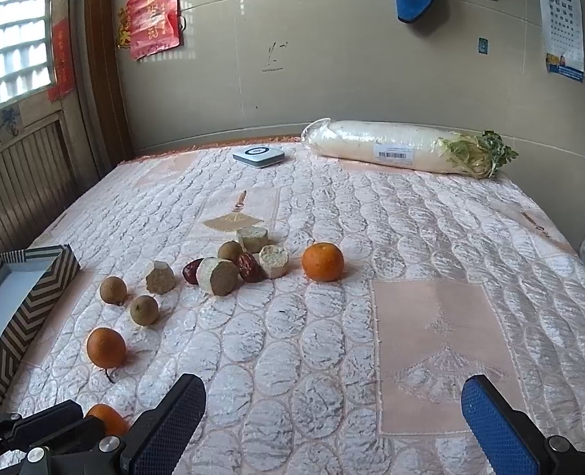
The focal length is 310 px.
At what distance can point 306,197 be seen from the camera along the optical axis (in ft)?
1.270

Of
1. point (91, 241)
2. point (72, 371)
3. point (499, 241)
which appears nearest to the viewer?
point (72, 371)

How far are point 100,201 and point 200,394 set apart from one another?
0.533 m

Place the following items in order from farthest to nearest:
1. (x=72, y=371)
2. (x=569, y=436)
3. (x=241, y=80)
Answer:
(x=241, y=80), (x=72, y=371), (x=569, y=436)

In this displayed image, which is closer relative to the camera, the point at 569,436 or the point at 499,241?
the point at 569,436

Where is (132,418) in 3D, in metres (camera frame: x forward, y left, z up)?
(0.158, 0.112, -0.113)

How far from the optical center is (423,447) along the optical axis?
0.417 feet

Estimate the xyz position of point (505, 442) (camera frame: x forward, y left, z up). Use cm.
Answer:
(5.7, -6.0, -5.6)

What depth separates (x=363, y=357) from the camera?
0.185 metres

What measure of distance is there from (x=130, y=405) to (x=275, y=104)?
0.772 meters

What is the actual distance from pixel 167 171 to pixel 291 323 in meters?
0.458

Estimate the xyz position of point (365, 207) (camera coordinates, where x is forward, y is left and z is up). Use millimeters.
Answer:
(354, -85, 37)

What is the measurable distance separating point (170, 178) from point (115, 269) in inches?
10.14

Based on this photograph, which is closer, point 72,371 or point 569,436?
point 569,436

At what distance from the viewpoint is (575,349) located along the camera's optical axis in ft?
0.496

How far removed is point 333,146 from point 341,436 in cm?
42.2

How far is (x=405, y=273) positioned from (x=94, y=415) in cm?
26.2

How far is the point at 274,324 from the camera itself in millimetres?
217

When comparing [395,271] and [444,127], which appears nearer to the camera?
[395,271]

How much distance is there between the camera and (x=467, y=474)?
0.107m

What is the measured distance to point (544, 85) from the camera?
0.604 meters

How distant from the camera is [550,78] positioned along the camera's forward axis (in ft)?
1.922

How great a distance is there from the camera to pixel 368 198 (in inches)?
14.69
